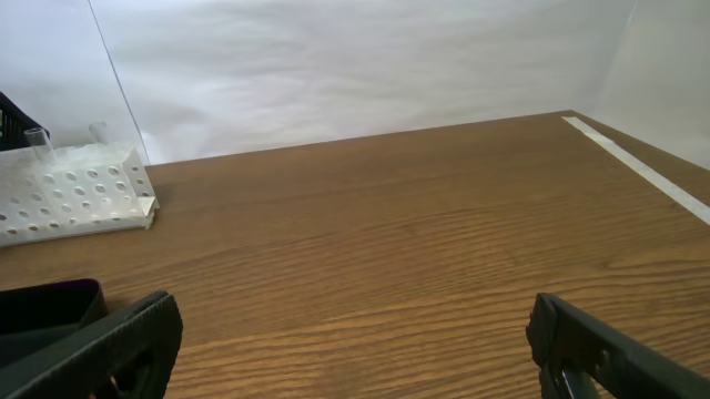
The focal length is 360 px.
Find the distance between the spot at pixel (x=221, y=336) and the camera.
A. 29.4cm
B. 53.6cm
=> A
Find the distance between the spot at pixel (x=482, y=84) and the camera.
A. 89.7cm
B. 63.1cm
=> B
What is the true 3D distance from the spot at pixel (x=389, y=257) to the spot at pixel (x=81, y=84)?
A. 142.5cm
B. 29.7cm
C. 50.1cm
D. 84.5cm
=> C
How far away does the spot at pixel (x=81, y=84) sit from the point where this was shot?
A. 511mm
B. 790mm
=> A
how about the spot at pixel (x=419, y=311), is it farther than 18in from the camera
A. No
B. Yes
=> A
